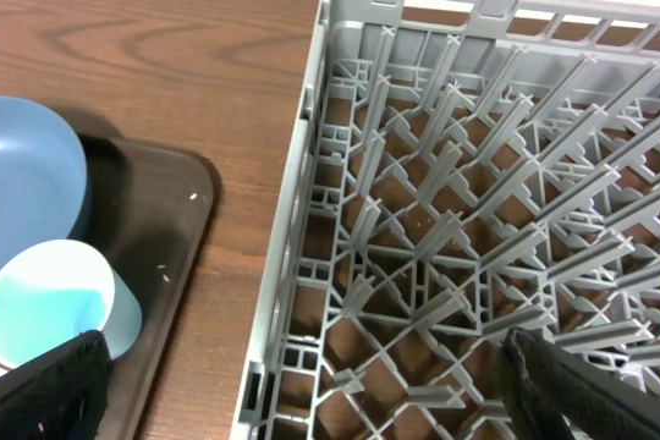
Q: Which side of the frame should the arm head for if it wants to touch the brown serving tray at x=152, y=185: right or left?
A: left
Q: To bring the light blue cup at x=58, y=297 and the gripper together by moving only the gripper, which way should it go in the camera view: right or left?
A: left
